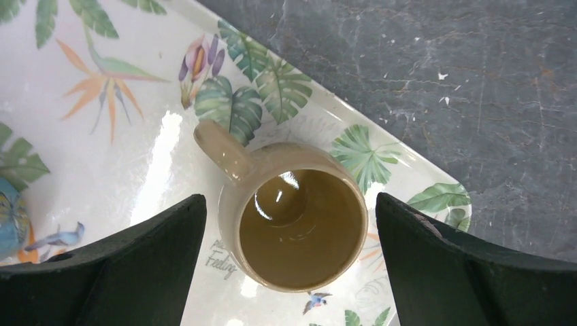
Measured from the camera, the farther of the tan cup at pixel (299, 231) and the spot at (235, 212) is the tan cup at pixel (299, 231).
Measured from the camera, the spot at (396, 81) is 28 cm away.
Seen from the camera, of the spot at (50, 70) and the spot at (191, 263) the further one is the spot at (50, 70).
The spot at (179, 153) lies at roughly 24 cm from the camera.
